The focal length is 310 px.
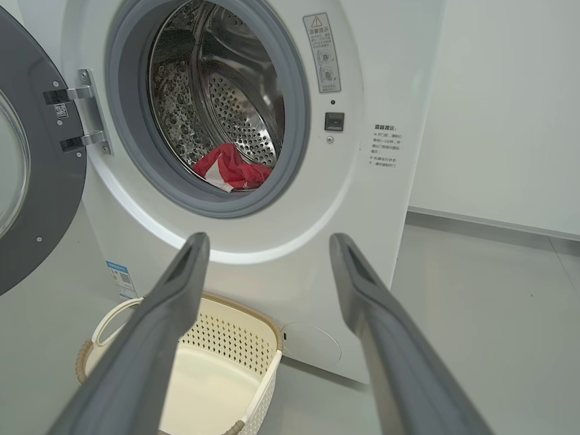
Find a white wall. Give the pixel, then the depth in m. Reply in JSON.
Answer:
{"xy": [533, 101], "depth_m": 0.719}

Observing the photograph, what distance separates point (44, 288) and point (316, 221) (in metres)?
0.729

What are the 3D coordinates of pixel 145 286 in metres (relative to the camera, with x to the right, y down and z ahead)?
(-0.290, 0.139, 0.593)

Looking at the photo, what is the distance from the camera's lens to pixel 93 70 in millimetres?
407

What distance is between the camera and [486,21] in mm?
672

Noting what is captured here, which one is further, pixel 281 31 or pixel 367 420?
pixel 367 420

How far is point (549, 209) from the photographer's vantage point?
2.713 feet

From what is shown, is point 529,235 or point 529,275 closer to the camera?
point 529,275

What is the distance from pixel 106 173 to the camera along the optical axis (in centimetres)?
48.6

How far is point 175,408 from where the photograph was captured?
18.78 inches

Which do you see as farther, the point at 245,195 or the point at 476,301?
the point at 476,301

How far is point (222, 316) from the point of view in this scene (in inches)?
20.54

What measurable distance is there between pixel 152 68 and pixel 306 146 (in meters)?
0.302

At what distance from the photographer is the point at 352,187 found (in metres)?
0.351

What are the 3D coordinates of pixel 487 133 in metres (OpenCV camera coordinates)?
(0.472, -0.202, 0.784)

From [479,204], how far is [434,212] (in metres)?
0.111

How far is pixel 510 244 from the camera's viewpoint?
3.019 feet

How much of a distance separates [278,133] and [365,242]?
1.408 ft
